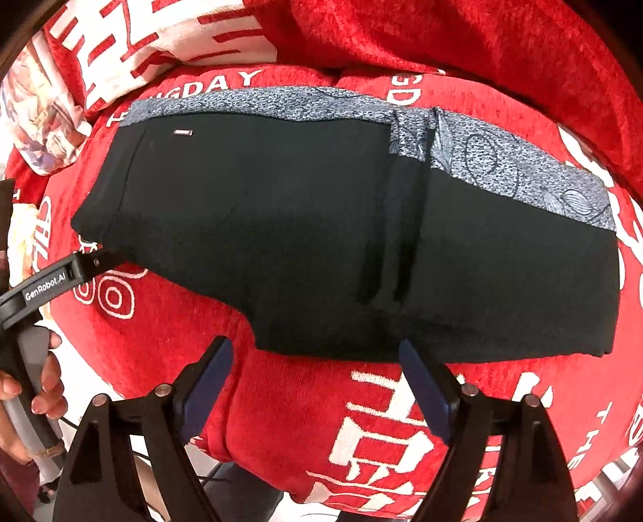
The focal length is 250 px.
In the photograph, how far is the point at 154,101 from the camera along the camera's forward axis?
0.193 m

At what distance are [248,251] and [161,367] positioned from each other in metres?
0.163

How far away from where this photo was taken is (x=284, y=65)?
211 millimetres

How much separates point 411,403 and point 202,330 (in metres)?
0.186

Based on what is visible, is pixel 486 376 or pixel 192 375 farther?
pixel 486 376

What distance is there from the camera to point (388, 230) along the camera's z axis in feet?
0.503

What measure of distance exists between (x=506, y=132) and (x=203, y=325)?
0.318 m

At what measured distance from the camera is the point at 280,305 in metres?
0.170

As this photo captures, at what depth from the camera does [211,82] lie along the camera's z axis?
0.217 m

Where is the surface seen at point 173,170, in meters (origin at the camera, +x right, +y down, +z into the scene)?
(-0.131, -0.096, 0.187)

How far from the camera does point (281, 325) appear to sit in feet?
0.556

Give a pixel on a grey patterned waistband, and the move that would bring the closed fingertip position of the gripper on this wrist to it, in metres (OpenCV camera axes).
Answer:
(318,107), offset (0.001, -0.179, 0.048)

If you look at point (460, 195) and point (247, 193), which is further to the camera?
point (247, 193)

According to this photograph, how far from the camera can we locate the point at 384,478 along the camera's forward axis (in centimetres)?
15.7

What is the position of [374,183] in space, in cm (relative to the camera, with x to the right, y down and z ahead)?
(4.2, -6.4, 16.3)

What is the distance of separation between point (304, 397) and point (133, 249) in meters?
0.206

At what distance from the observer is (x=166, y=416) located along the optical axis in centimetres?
6.1

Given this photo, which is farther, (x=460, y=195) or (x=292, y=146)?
(x=292, y=146)
